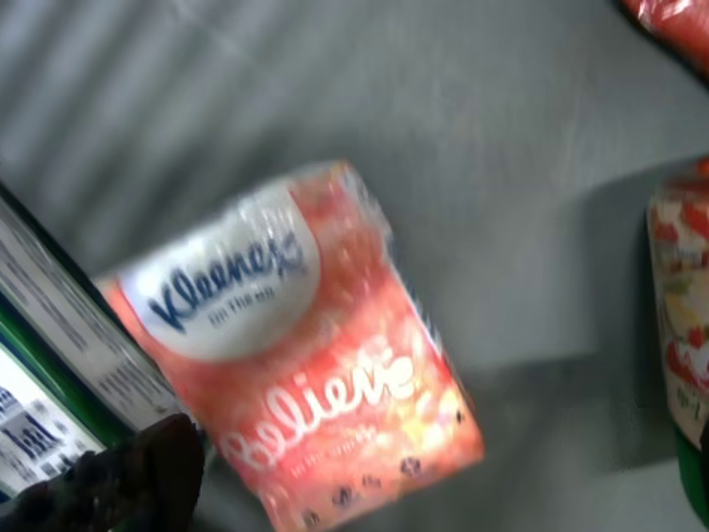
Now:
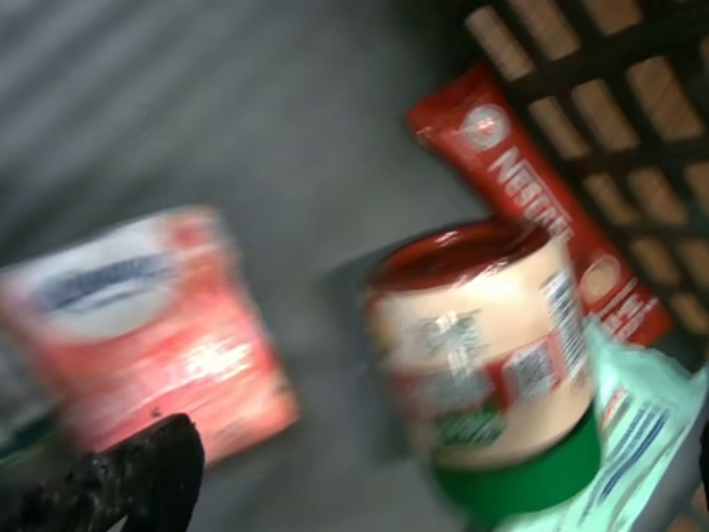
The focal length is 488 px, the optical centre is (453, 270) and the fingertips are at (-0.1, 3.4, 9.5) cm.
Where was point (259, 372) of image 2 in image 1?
[429, 395]
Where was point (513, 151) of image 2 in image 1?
out of view
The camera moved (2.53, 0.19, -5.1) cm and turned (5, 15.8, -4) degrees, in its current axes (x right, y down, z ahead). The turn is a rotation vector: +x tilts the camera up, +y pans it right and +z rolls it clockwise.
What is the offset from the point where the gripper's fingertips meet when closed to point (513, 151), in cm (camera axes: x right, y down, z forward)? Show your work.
Match in image 1: out of view, so can't triangulate
Estimated depth ≈ 18.3 cm
Right of the camera = (x − centre x) × depth ÷ focal length = (513 − 453) × 18.3 ÷ 488 = 2.2 cm
Down from the camera = (y − centre y) × depth ÷ focal length = (151 − 270) × 18.3 ÷ 488 = -4.5 cm
From the fingertips = (right, down, depth) − fingertips = (2.2, -4.5, 18.3) − (-0.1, 3.4, 9.5) = (2.3, -7.9, 8.8) cm
Between the fingers? no
